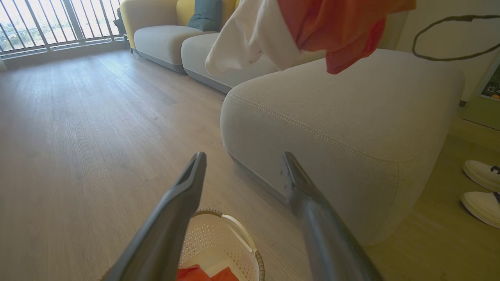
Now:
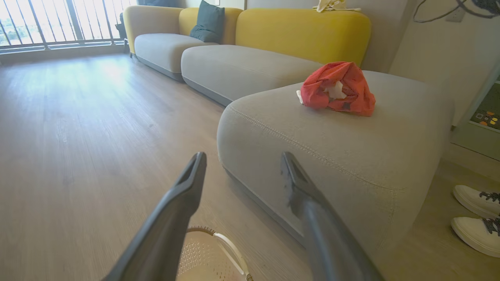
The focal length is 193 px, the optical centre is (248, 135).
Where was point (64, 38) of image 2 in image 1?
[65, 38]
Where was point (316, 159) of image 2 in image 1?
[319, 137]
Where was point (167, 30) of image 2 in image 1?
[165, 22]
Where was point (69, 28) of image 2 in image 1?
[69, 28]
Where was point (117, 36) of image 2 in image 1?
[116, 32]
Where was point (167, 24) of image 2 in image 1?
[165, 15]
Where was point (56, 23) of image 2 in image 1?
[55, 24]
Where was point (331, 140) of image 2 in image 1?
[333, 118]
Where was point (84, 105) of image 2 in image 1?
[90, 103]
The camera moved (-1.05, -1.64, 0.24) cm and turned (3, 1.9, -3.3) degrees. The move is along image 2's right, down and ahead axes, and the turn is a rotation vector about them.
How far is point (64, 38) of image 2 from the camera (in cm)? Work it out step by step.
Same point in image 1: (65, 38)
Lens distortion: too large to triangulate
Depth by eye ~ 247.8 cm
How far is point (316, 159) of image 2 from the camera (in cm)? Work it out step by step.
Same point in image 1: (319, 137)
Lens distortion: small
Corrected for the turn = (319, 137) rotated by (-3, -1.9, 3.3) degrees = (311, 151)
Disparity in y = 151 - 159 = -8 px, too small to triangulate
Depth by eye ~ 40.9 cm
